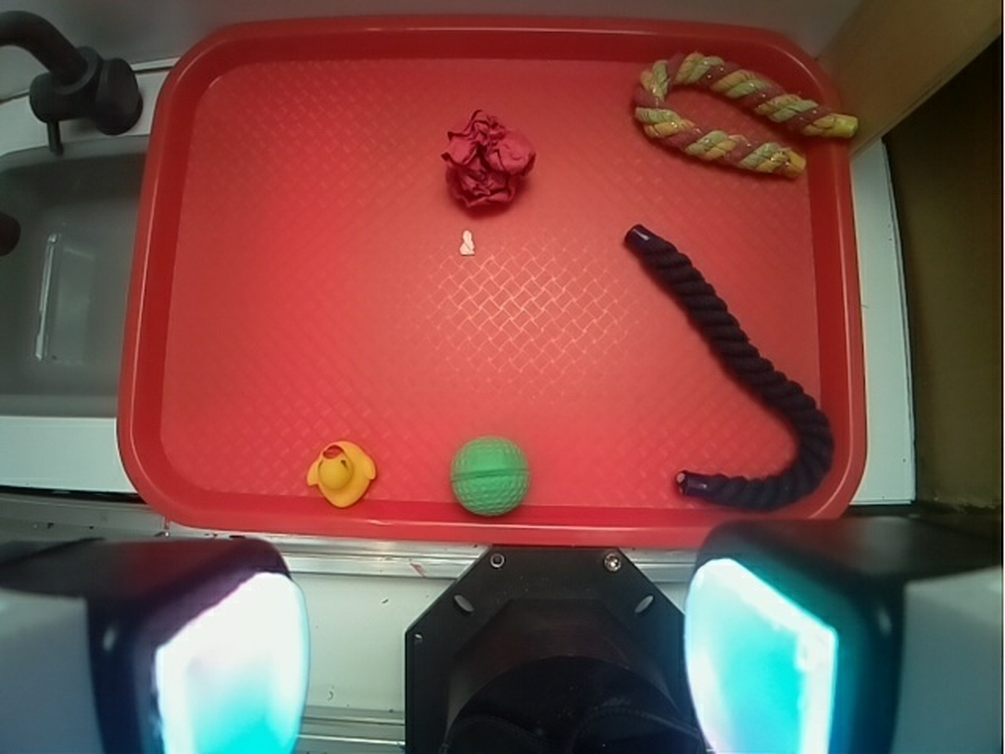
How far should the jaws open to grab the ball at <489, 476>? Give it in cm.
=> Maybe 3.9 cm.
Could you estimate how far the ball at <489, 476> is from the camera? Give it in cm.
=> The depth is 26.1 cm.
